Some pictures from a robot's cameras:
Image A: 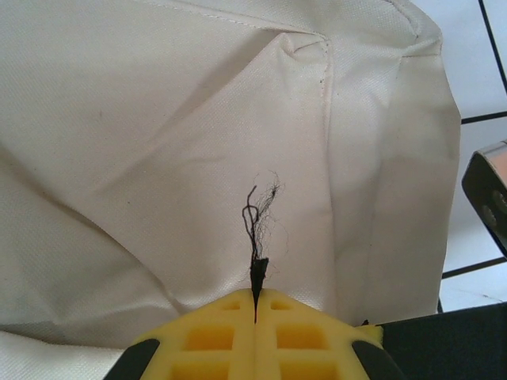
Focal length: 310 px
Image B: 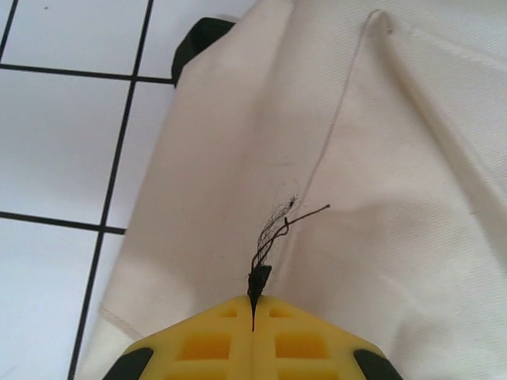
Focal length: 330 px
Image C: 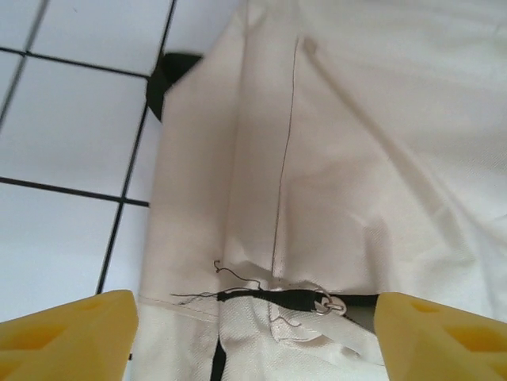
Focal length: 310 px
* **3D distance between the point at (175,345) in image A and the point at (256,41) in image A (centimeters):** 19
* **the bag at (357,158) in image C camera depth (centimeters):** 18
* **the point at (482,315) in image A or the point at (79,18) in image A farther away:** point at (79,18) in image A
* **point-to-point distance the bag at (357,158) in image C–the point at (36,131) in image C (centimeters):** 22
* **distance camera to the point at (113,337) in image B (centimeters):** 18
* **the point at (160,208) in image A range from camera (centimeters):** 19
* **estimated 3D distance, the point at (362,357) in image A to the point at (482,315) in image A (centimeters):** 6
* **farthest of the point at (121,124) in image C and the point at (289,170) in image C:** point at (121,124) in image C
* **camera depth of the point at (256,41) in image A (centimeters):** 20
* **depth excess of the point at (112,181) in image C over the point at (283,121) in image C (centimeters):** 5
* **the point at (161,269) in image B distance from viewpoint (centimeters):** 19
